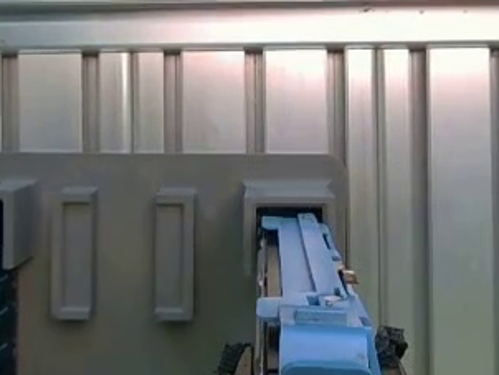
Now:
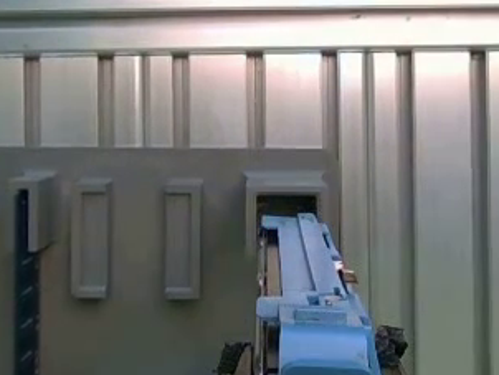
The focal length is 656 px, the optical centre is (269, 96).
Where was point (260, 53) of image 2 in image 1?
[260, 50]
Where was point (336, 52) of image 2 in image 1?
[343, 48]
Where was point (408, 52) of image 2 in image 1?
[423, 48]
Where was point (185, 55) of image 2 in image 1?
[178, 52]
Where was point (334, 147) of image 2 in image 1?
[341, 153]
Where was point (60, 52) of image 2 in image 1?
[40, 48]
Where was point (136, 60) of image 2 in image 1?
[123, 57]
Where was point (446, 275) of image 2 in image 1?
[464, 293]
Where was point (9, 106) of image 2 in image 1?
out of view
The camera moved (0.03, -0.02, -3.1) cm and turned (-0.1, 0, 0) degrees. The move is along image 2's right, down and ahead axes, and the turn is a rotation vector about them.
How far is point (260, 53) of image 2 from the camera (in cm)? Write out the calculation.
In image 1: (260, 50)
Lens distortion: small
Without the rotation = (260, 50) rotated by (0.1, 0, 0) degrees = (260, 49)
Disparity in y = 49 - 53 = -4 px, too small to triangulate
Estimated depth ≈ 35.0 cm
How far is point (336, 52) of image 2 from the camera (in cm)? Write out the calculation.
In image 1: (343, 48)
Lens distortion: small
Without the rotation = (343, 48) rotated by (0.1, 0, 0) degrees = (343, 47)
Disparity in x = 343 - 336 = 7 px, too small to triangulate
Estimated depth ≈ 35.0 cm
